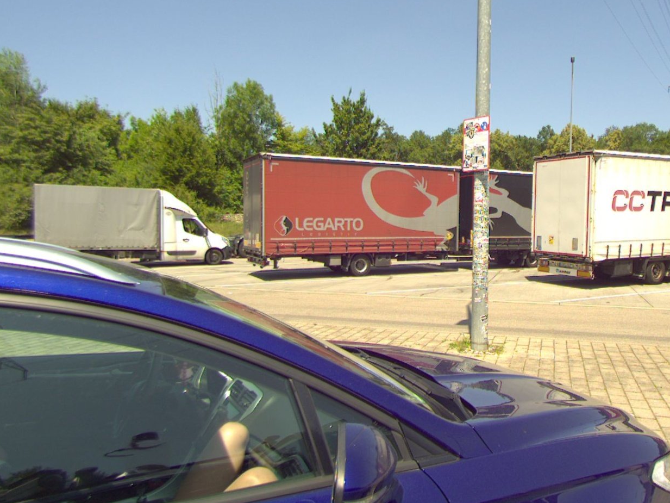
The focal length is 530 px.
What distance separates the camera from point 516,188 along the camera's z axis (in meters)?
21.8

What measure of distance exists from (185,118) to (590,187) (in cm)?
3684

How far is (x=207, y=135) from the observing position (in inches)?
1806

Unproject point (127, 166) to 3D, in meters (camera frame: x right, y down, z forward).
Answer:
(-14.82, -5.95, 41.34)

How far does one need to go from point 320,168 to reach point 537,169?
7.26 metres

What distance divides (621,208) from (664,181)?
7.24ft

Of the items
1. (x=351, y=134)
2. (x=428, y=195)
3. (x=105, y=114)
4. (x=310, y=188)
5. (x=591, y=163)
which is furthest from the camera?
(x=105, y=114)

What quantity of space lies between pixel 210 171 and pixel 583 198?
31.6 metres

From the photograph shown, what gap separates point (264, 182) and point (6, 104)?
118 ft

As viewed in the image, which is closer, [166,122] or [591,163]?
[591,163]

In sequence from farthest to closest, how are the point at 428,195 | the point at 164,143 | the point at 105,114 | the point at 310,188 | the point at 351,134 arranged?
the point at 105,114 > the point at 351,134 > the point at 164,143 > the point at 428,195 > the point at 310,188

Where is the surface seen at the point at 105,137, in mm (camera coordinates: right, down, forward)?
(-18652, -9057, 47238)

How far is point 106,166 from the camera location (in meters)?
41.0

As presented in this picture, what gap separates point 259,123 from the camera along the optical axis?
4232 cm

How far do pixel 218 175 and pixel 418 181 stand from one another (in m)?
23.1

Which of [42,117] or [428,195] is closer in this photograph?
[428,195]

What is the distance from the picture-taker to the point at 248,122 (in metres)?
41.5

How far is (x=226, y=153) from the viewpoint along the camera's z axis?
4314 centimetres

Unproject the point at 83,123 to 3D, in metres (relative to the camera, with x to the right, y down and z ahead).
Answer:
(-20.18, -10.11, 46.98)

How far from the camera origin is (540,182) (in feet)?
54.8

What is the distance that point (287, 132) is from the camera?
43.7m

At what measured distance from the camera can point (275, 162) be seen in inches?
703

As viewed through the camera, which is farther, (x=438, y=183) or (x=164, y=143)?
(x=164, y=143)
